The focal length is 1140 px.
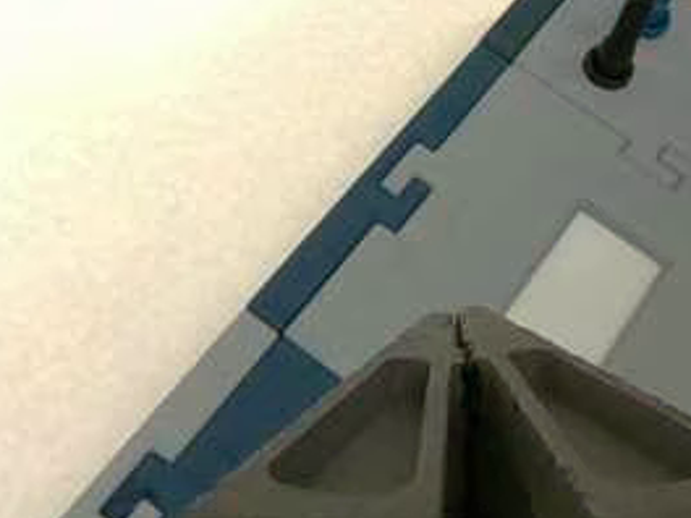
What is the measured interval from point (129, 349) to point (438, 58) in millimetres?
150

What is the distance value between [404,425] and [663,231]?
19.4 cm

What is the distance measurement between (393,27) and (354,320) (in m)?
0.174

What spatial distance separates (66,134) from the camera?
0.367m

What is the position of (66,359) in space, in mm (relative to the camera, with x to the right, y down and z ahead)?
(-81, 29, 336)

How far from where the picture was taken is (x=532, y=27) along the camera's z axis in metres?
0.302

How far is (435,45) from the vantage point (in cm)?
40.2

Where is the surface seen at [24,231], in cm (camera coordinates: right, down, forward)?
(-9.8, -0.9, 35.1)

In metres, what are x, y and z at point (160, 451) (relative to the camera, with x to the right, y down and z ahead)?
(-0.038, 0.040, 0.242)

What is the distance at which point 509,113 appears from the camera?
0.946 ft

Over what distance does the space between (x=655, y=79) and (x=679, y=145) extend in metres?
0.020

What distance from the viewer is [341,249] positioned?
10.53 inches

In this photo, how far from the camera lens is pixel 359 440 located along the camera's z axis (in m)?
0.099

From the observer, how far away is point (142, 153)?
0.368 m

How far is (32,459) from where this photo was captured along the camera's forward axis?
0.323m

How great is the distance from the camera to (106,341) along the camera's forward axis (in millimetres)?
341
